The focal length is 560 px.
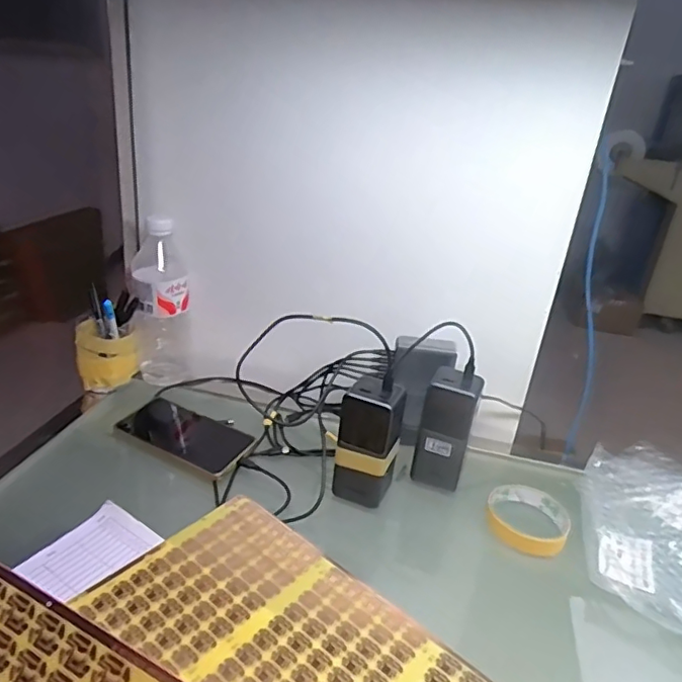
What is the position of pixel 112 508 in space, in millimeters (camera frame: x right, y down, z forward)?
(-213, 156, 524)

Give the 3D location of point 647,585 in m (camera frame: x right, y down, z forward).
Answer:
(0.286, 0.228, 0.525)

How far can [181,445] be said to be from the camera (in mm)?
779

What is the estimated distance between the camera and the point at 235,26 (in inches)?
31.32

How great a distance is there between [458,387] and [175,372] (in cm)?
37.8

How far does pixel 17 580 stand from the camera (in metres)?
0.279

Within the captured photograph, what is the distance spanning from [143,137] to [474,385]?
50.3 cm

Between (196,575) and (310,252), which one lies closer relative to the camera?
(196,575)

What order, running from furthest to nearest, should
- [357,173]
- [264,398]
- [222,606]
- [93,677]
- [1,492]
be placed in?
[357,173]
[264,398]
[1,492]
[222,606]
[93,677]

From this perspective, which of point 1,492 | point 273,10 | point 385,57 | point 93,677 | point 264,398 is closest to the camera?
point 93,677

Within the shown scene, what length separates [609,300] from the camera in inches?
99.97

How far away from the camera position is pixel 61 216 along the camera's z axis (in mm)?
1634

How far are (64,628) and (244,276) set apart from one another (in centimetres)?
86.6

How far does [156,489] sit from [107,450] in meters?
0.117

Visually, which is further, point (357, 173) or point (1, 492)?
point (357, 173)

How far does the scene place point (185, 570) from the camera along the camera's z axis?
0.478m

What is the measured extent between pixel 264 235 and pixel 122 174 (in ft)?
1.351

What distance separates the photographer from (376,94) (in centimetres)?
104.2

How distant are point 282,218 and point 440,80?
39.9 cm

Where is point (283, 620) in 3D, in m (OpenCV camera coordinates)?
(-0.046, 0.223, 0.449)

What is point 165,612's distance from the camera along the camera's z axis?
1.450 feet

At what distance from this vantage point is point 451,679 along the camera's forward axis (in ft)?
1.380
